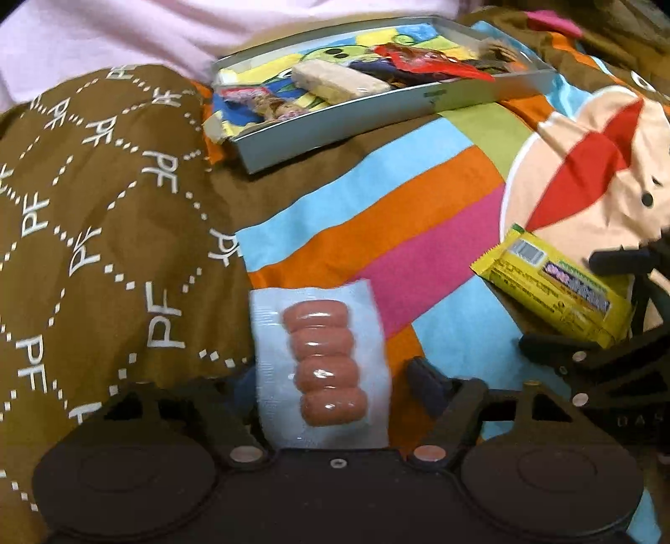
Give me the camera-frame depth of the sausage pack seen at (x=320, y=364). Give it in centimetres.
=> Looks like 13.3 cm.
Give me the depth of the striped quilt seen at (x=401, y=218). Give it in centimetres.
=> Looks like 19.7 cm.
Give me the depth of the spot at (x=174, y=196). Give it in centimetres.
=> Looks like 17.2 cm.
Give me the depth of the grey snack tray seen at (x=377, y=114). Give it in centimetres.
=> Looks like 22.3 cm.
